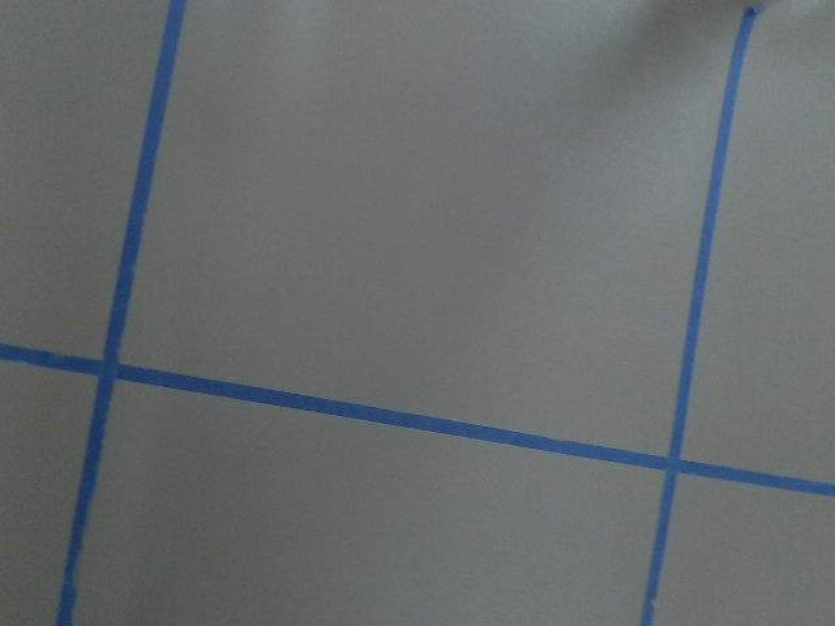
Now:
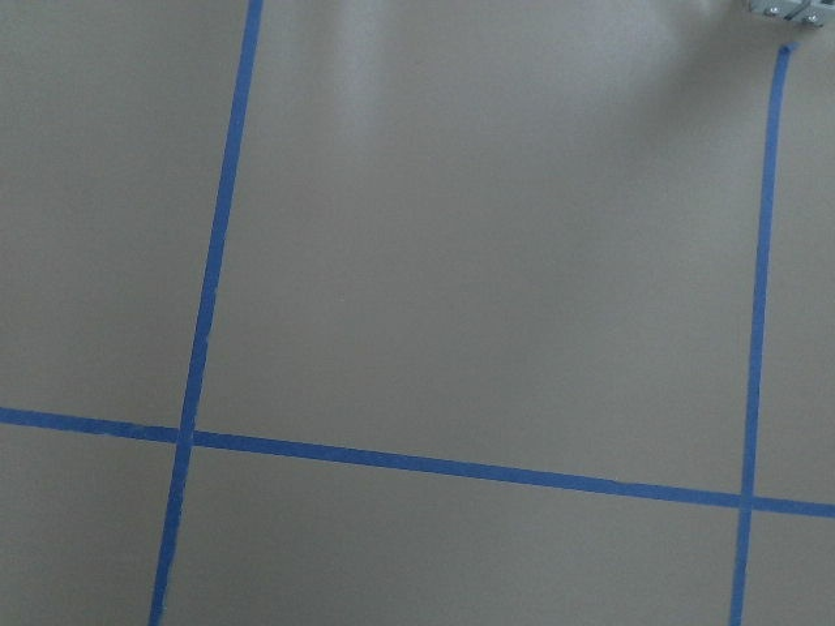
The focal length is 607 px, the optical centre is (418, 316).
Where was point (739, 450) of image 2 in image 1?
[670, 413]
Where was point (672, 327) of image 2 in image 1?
[614, 288]
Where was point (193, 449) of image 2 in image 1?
[116, 382]
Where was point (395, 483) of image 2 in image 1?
[325, 428]
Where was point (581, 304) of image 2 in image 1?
[525, 258]
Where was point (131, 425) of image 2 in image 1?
[50, 355]
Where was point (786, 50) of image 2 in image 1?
[751, 12]
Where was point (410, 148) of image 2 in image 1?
[359, 83]
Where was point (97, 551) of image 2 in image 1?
[11, 481]
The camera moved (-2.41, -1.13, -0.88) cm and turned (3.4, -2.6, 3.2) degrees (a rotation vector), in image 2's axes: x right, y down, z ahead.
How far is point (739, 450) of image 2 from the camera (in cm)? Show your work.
In image 1: (670, 413)
Lens distortion: small
Corrected for the turn = (670, 413) rotated by (-3.4, 2.6, -3.2) degrees = (712, 437)
Parallax in x = 712 - 739 = -27 px
Pixels from centre = 712 - 418 = 294 px
Depth = (focal length × move right - pixels from centre × move ahead) / parallax = (607 × (-2.41) - 294 × (-0.88)) / (-27) = (-1462.87 - (-258.72)) / (-27) = -1204.15 / (-27) = 44.6 cm
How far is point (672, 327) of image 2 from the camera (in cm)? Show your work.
In image 1: (614, 288)
Lens distortion: small
Corrected for the turn = (614, 288) rotated by (-3.4, 2.6, -3.2) degrees = (644, 312)
Parallax in x = 644 - 672 = -28 px
Pixels from centre = 644 - 418 = 226 px
Depth = (focal length × move right - pixels from centre × move ahead) / parallax = (607 × (-2.41) - 226 × (-0.88)) / (-28) = (-1462.87 - (-198.88)) / (-28) = -1263.99 / (-28) = 45.1 cm
